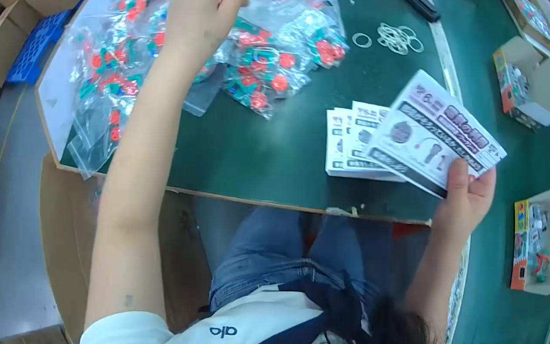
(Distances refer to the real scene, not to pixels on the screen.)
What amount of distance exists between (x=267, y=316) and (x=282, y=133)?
28.2 cm

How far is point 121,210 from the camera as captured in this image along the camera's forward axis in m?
0.230

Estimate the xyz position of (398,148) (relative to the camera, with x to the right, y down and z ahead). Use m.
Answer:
(0.112, -0.021, 0.220)

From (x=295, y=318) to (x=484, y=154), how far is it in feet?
0.810

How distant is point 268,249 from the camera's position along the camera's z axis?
560 mm

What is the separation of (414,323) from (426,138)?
0.241m

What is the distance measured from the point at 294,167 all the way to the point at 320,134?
68 millimetres

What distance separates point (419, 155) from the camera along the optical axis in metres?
0.220

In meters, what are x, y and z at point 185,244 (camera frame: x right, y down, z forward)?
(-0.318, 0.264, 0.897)

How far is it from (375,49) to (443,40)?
19.7 centimetres

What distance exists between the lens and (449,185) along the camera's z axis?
223 millimetres

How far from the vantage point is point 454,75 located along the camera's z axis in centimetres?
43.7

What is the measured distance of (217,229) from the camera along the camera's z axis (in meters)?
1.085

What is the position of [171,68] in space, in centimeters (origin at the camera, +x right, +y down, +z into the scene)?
(-9.4, -9.7, 22.0)

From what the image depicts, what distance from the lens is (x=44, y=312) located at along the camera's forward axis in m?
0.991

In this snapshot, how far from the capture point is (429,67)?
44.6 cm

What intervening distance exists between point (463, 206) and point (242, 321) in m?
0.250

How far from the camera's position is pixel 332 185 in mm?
400
